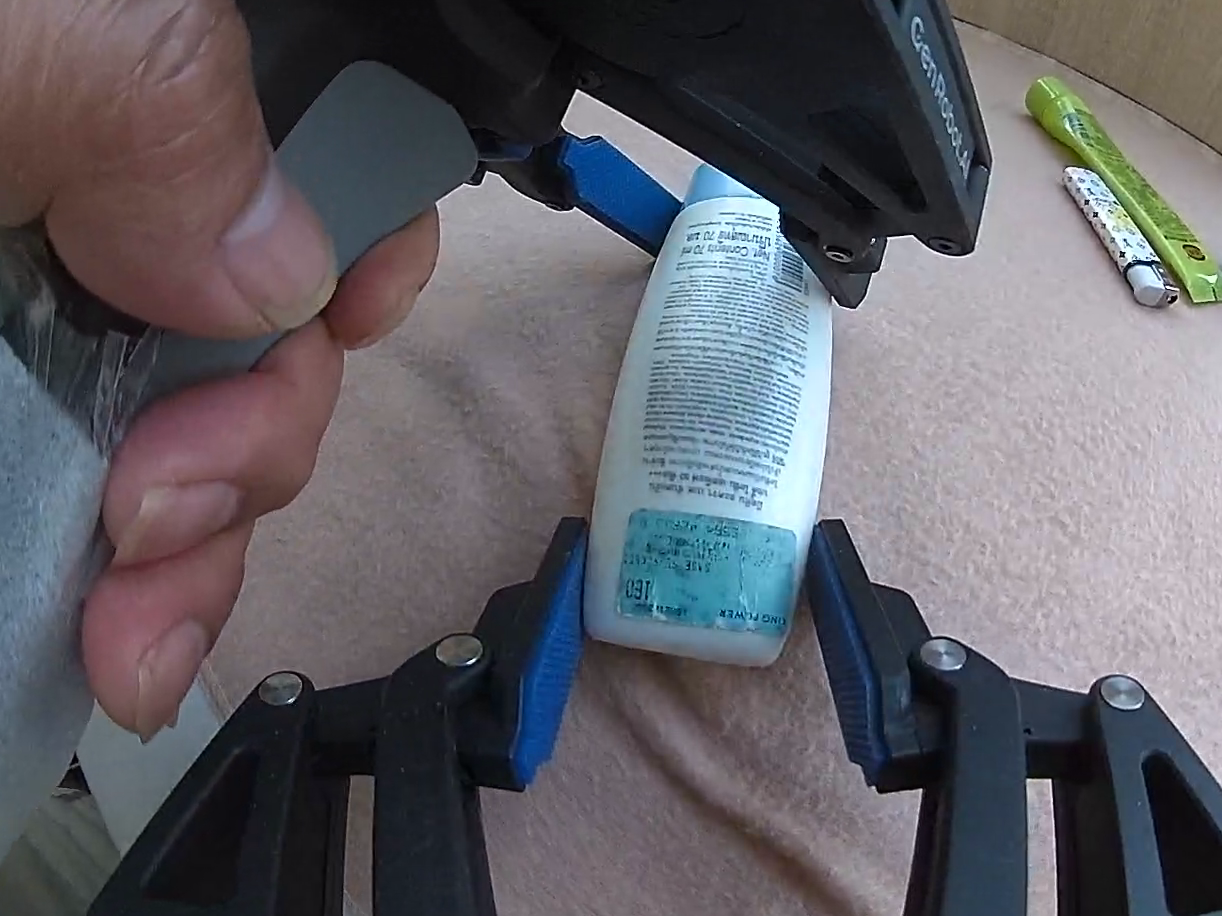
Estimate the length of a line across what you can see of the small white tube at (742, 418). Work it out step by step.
Physical span ≈ 4.4 cm
Opposite edges: (614, 397), (826, 433)
Apparent span = √((826 - 614)² + (433 - 397)²) = 215 px
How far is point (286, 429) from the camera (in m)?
0.056
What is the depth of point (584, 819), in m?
0.090
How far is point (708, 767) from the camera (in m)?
0.097
